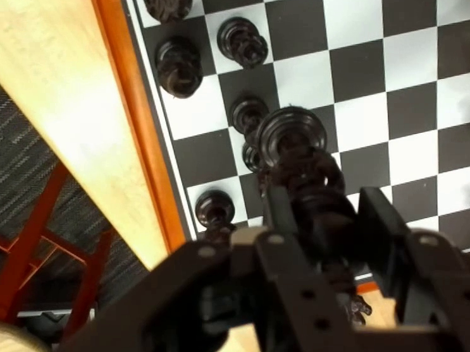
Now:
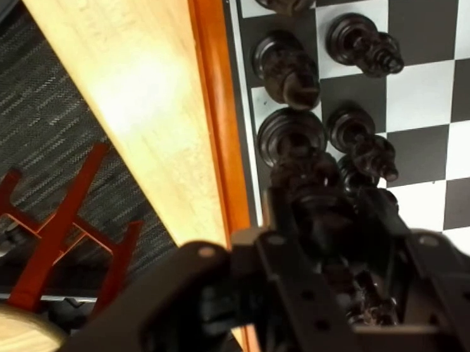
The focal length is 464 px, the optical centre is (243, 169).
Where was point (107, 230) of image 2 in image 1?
[80, 242]
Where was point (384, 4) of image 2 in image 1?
[262, 8]
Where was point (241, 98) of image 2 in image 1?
[153, 95]
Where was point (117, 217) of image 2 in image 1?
[88, 229]
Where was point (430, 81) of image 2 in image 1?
[312, 70]
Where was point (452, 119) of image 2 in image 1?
[335, 100]
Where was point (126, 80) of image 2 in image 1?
[53, 88]
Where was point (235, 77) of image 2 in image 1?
[145, 78]
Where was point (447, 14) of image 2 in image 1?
[316, 13]
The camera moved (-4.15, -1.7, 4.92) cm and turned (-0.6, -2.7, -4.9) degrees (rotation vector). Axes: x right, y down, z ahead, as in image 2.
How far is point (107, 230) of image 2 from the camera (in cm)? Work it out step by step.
Match in image 1: (80, 242)
Lens distortion: small
With the camera's turn undone = (80, 242) rotated by (0.6, 2.7, 4.9) degrees = (99, 223)
Disparity in x = 99 − 107 = -8 px, too small to triangulate
Estimated depth ≈ 145.8 cm
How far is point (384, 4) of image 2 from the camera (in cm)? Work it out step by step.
Match in image 1: (262, 8)
Lens distortion: small
With the camera's turn undone = (262, 8) rotated by (0.6, 2.7, 4.9) degrees = (298, 5)
Disparity in x = 298 − 384 = -86 px
Pixels from centre = 298 − 243 = 55 px
Depth = (focal length × move right − pixels from centre × move ahead) / disparity = (464 × (-4.15) − 55 × 4.92) / (-86) = (-1925.6 − 270.6) / (-86) = -2196.2 / (-86) = 25.5 cm
